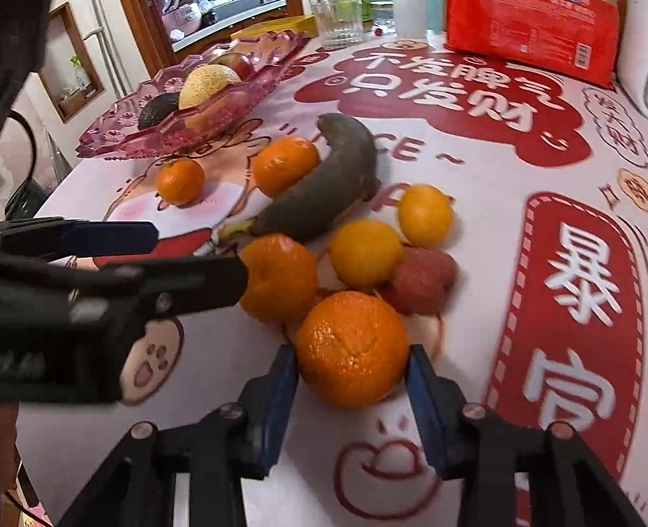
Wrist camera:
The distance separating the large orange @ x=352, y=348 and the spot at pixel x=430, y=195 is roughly 9.3 cm.
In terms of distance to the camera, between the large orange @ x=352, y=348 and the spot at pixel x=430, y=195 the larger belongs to the spot at pixel x=430, y=195.
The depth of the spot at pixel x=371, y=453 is 11.0 cm.
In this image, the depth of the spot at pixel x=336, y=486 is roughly 10.4 cm.
